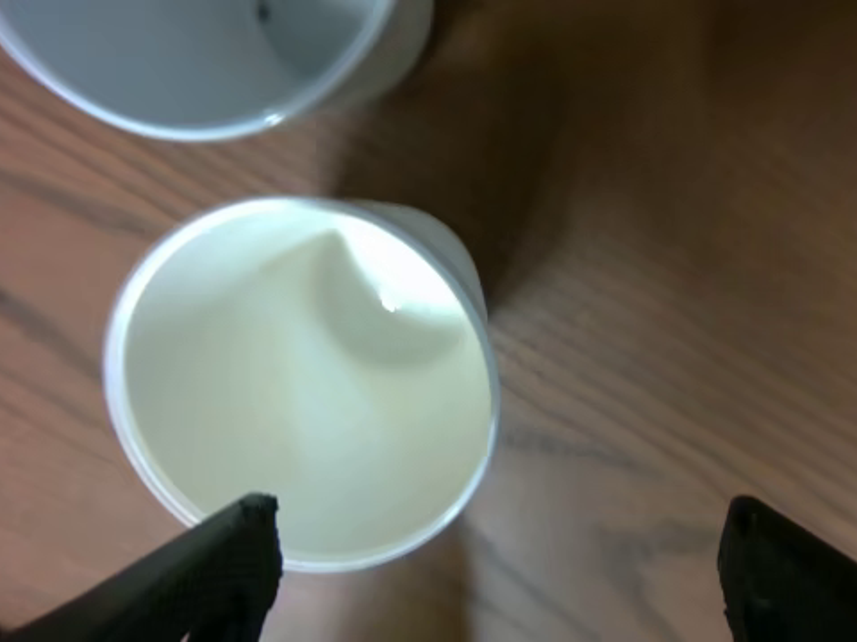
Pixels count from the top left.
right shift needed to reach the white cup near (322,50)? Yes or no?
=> no
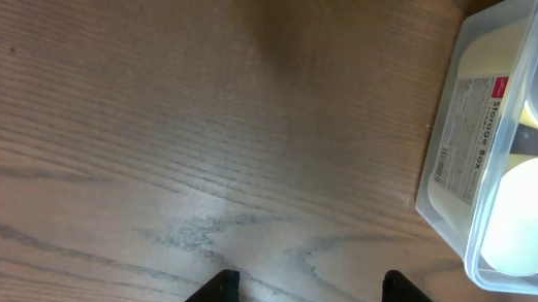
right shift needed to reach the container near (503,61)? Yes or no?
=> yes
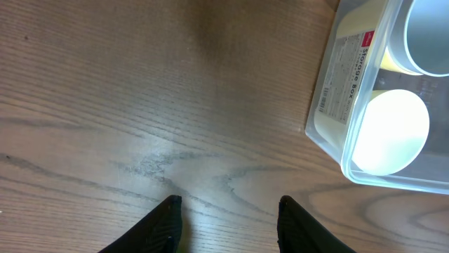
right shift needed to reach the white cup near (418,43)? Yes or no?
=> yes
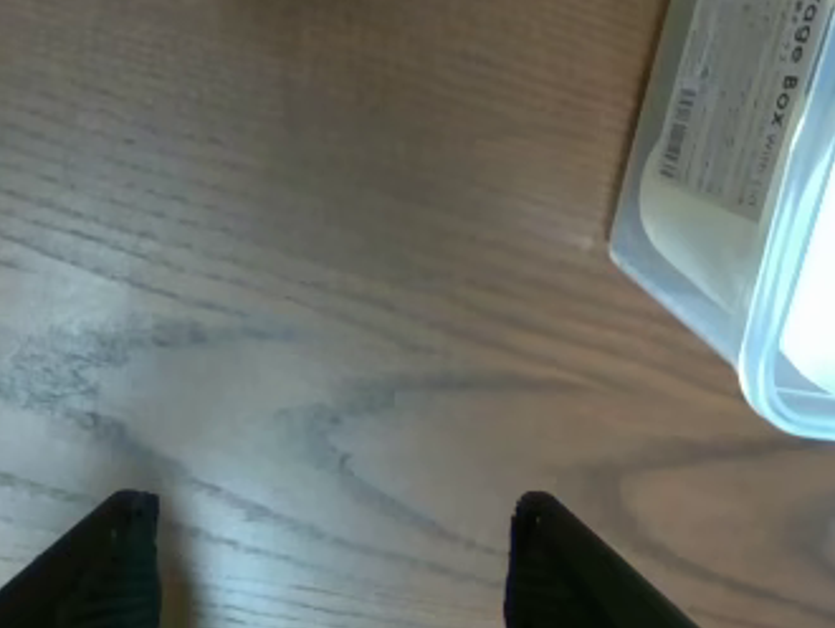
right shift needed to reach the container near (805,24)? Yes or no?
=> yes
